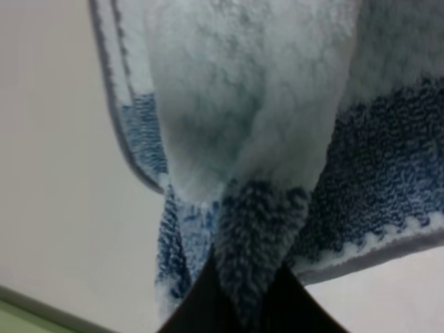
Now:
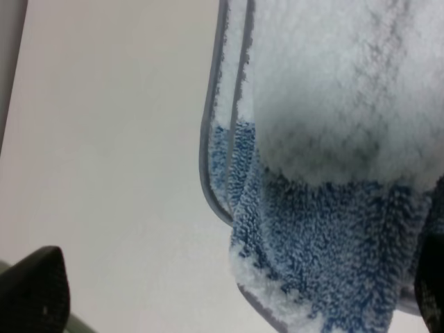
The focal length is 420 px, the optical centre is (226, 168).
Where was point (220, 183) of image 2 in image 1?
[142, 158]
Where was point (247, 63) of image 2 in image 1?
[124, 37]
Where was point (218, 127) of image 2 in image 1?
[123, 106]
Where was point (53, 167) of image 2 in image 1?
[1, 183]
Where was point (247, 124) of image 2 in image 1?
[144, 96]
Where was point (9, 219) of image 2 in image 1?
out of view
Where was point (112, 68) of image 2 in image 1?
[15, 75]
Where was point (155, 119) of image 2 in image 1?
[69, 113]
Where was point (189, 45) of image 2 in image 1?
[73, 32]
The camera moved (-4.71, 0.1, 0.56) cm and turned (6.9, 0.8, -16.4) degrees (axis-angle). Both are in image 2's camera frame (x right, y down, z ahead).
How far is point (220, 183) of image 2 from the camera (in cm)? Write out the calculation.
Match in image 1: (142, 158)
Lens distortion: small
Corrected for the turn = (142, 158) rotated by (-6.9, -0.8, 16.4) degrees = (135, 184)
Disparity in x = 135 - 220 = -85 px
Pixels from centre = 135 - 226 = -91 px
Depth = (focal length · move right - pixels from centre · move ahead) / disparity = (420 · (-4.71) - (-91) · 0.56) / (-85) = (-1978.2 - (-50.96)) / (-85) = -1927.24 / (-85) = 22.7 cm
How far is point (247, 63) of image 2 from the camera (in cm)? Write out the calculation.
Match in image 1: (124, 37)
Lens distortion: small
Corrected for the turn = (124, 37) rotated by (-6.9, -0.8, 16.4) degrees = (154, 67)
Disparity in x = 154 - 247 = -93 px
Pixels from centre = 154 - 226 = -72 px
Depth = (focal length · move right - pixels from centre · move ahead) / disparity = (420 · (-4.71) - (-72) · 0.56) / (-93) = (-1978.2 - (-40.32)) / (-93) = -1937.88 / (-93) = 20.8 cm
